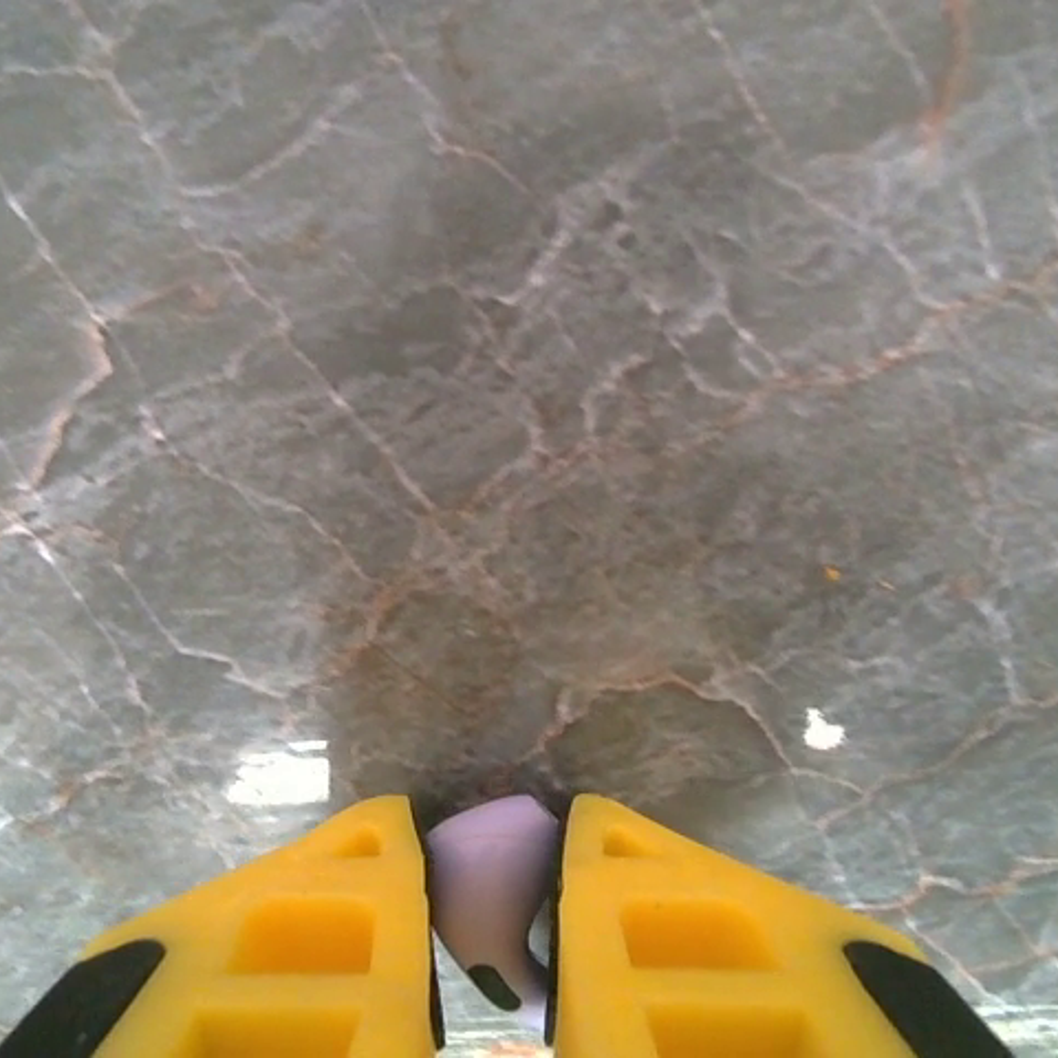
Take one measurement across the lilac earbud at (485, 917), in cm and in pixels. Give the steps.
Real size ≈ 2.1 cm
Edges: (479, 988), (496, 801)
Apparent size = sqrt((496 - 479)^2 + (988 - 801)^2) = 188 px
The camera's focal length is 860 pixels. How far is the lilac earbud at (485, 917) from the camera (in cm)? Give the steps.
Distance from the camera = focal length * real size / apparent size = 860 * 2.1 / 188 = 9.6 cm
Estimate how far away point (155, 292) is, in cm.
8.0
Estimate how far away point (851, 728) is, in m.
0.09
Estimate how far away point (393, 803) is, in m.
0.09
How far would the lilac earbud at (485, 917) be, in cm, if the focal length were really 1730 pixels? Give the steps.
Distance from the camera = focal length * real size / apparent size = 1730 * 2.1 / 188 = 19.3 cm
